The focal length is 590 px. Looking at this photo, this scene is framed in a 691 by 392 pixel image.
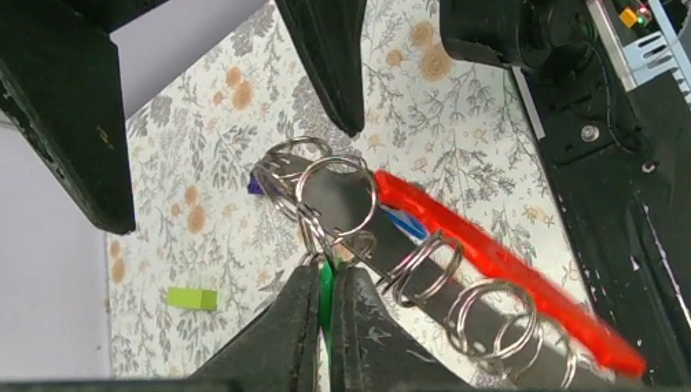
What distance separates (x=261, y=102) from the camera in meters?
0.774

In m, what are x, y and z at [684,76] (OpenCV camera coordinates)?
(0.261, -0.092, 0.454)

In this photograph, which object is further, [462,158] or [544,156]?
[462,158]

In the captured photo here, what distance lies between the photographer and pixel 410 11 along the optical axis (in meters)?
0.643

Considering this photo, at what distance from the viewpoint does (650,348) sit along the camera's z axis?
0.433 metres

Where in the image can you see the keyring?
(337, 191)

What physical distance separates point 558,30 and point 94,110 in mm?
336

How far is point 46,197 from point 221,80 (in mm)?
367

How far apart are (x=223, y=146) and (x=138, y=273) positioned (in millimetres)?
248

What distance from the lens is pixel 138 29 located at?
32.92 inches

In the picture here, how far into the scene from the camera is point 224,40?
0.855 metres

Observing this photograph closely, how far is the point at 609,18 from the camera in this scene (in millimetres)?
505

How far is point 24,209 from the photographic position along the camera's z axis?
911mm

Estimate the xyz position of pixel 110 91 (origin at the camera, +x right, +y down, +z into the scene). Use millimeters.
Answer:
(-77, -34, 194)

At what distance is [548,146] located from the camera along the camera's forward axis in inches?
20.03

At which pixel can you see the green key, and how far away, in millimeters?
[323, 275], 135 millimeters

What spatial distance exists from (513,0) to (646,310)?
248 mm

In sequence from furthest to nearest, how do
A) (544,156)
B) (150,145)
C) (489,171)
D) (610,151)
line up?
(150,145) → (489,171) → (544,156) → (610,151)

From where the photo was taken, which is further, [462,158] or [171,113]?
[171,113]
